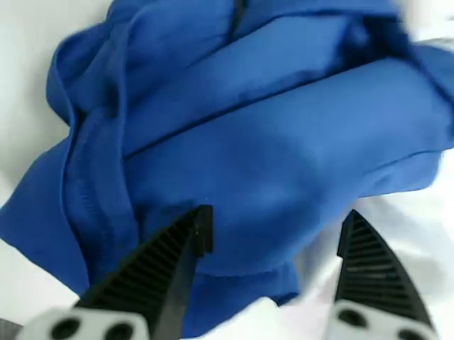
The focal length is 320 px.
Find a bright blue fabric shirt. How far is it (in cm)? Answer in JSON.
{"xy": [269, 142], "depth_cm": 12.3}
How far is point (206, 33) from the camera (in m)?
0.14
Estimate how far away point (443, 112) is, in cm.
13.0
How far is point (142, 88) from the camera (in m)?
0.14
